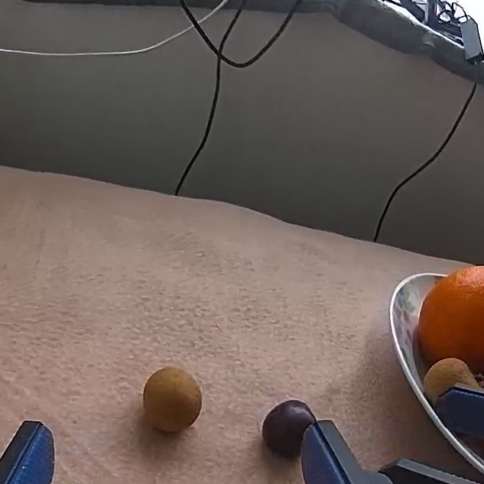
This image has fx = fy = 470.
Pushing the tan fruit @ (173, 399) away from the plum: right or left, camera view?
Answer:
left
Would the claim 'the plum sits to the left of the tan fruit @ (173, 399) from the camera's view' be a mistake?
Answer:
yes
